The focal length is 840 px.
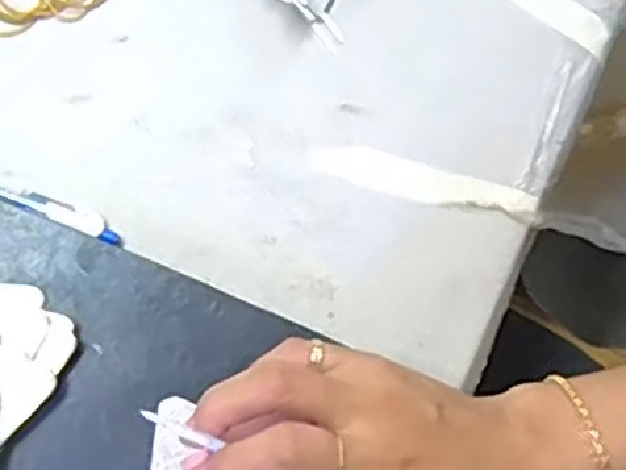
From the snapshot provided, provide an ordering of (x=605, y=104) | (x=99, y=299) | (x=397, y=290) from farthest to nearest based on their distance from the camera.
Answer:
(x=605, y=104) → (x=397, y=290) → (x=99, y=299)

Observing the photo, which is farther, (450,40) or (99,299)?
(450,40)

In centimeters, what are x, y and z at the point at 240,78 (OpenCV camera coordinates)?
(-3.8, -8.2, 43.3)

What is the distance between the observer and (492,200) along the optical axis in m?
0.433

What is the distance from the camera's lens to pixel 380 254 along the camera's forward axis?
0.426 m

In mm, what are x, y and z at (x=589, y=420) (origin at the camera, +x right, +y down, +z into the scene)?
(110, 73, 350)

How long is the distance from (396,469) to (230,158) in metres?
0.182

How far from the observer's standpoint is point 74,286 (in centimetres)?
38.3

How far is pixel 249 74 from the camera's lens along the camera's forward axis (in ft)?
1.422

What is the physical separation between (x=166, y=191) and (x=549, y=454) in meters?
0.212

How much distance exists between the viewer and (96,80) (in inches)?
16.78

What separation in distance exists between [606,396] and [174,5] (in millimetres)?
281

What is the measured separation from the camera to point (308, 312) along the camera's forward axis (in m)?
0.415

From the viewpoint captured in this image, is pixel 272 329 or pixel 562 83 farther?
pixel 562 83

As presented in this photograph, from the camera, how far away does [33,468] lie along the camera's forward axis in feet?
1.203

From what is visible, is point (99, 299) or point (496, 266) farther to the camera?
point (496, 266)

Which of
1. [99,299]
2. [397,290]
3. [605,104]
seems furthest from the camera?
[605,104]

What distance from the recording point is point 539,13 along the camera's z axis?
45.8 cm

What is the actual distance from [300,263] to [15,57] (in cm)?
18.3

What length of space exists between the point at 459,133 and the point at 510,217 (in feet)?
0.165

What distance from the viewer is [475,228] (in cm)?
43.1

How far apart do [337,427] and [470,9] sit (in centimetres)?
25.1

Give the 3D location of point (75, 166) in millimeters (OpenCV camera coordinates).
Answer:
(-119, -34, 414)
